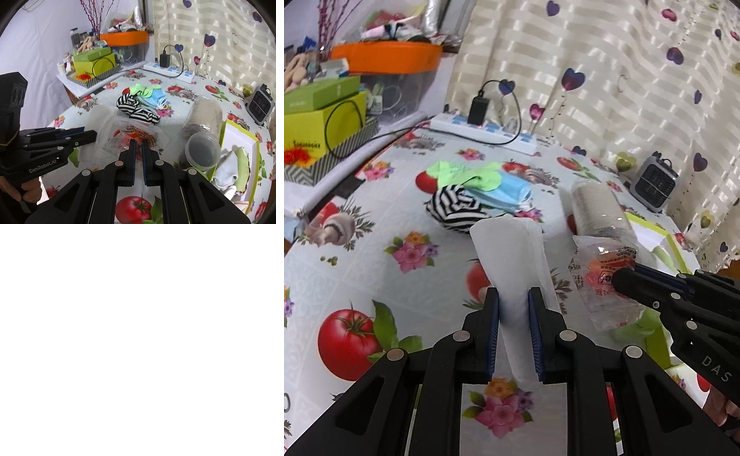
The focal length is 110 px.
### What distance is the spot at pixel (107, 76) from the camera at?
approx. 0.490 m

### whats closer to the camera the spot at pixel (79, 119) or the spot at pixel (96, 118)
the spot at pixel (96, 118)

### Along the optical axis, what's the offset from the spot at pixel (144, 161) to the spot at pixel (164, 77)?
approx. 0.368 m

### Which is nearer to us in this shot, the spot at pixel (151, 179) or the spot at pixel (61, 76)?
the spot at pixel (151, 179)

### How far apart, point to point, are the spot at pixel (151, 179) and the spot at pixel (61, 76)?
approx. 0.974 m

